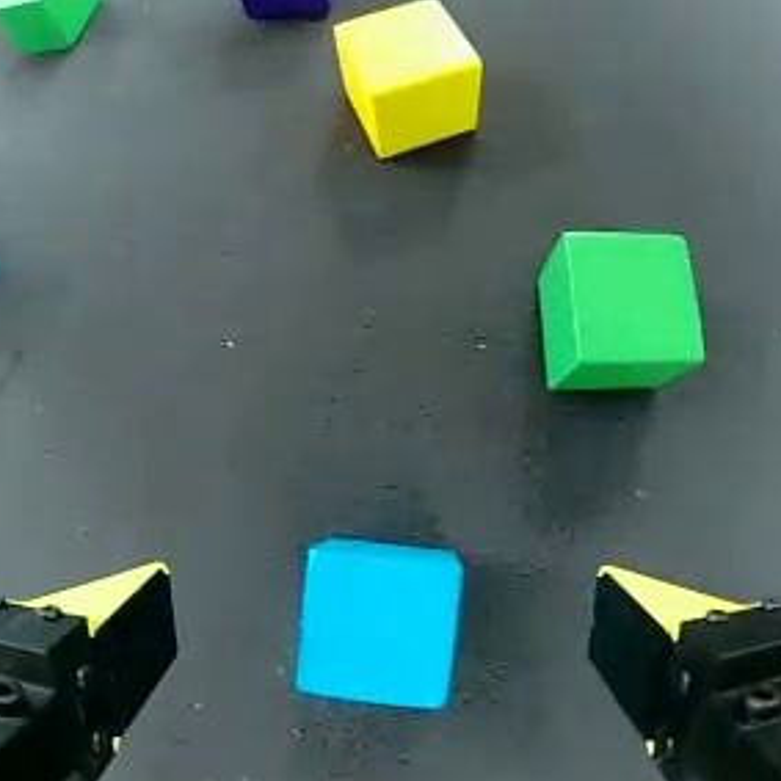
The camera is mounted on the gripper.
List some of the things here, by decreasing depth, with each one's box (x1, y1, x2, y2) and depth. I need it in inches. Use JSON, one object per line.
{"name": "yellow cube", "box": [334, 0, 483, 157], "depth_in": 5.2}
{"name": "green cube", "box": [538, 232, 704, 389], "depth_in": 4.6}
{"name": "blue cube", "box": [295, 538, 464, 709], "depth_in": 4.2}

